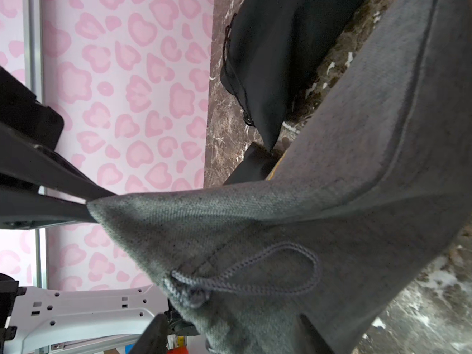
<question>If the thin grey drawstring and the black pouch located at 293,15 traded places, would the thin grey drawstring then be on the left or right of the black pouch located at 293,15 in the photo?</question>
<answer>Right</answer>
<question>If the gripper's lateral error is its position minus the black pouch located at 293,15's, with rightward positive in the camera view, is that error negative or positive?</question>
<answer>Negative</answer>
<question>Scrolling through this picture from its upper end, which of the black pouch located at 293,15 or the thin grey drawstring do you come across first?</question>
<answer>The black pouch</answer>
